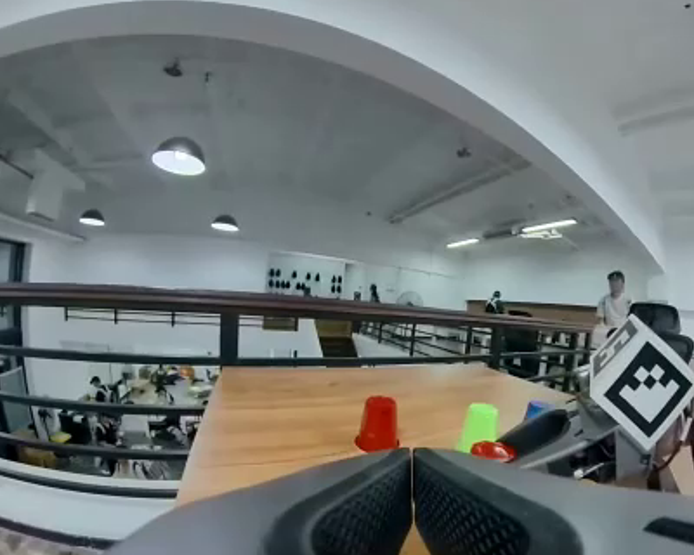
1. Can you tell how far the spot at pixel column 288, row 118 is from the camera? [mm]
3619
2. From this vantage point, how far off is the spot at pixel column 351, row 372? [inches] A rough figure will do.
31
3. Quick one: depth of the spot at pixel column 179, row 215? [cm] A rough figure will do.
560
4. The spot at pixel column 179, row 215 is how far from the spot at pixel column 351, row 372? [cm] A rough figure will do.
629
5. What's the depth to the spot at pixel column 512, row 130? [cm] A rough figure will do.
130
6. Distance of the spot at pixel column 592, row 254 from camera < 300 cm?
nope
